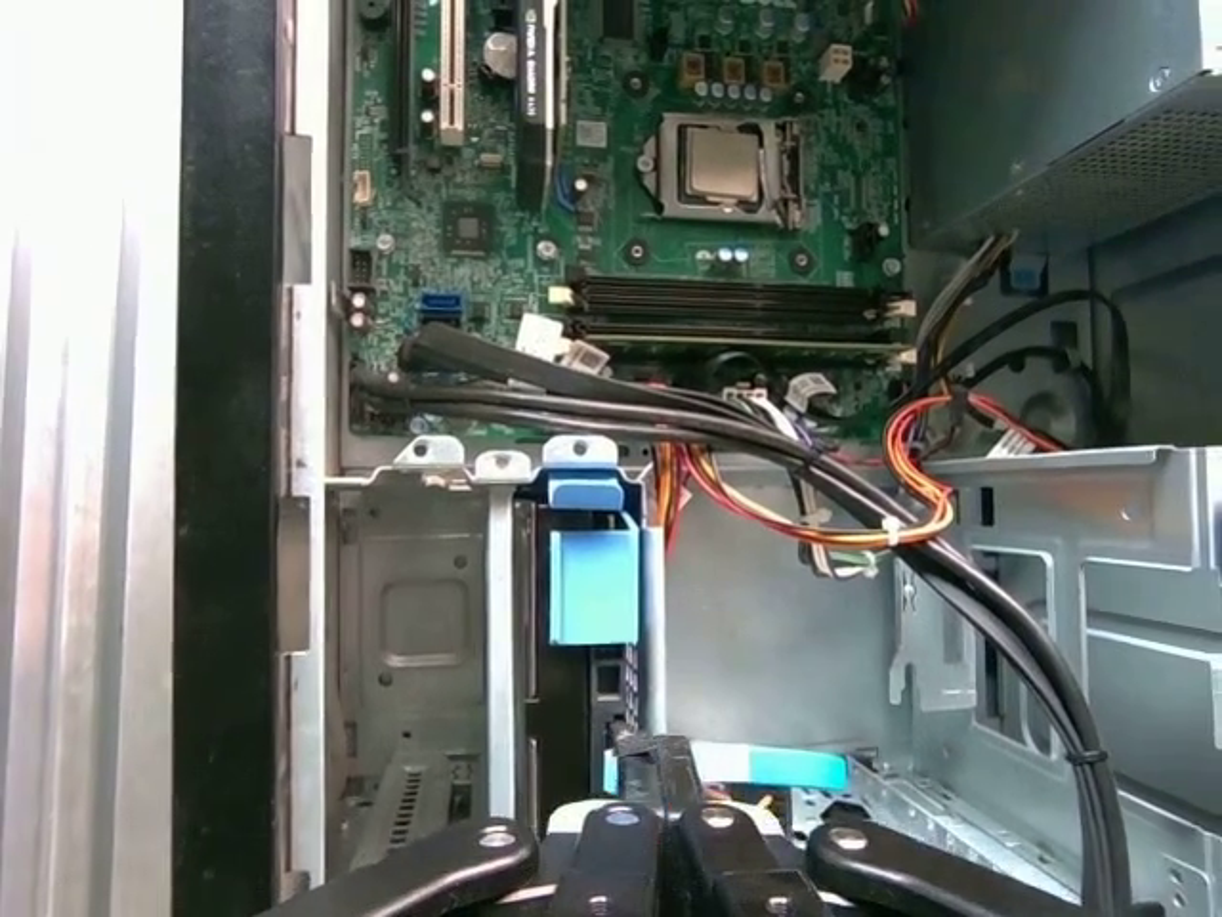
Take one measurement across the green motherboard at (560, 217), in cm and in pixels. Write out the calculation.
Physical span ≈ 24.3 cm
Endpoints: (350, 217), (902, 217)
Apparent span = 902 - 350 = 552 px
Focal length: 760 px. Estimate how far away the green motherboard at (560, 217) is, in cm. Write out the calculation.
Depth = focal length * physical span / apparent span = 760 * 24.3 / 552 = 33.5 cm
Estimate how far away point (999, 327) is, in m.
0.331
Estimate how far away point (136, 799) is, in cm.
29.8
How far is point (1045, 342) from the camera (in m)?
0.364
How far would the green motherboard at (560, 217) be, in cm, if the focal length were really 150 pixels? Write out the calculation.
Depth = focal length * physical span / apparent span = 150 * 24.3 / 552 = 6.6 cm
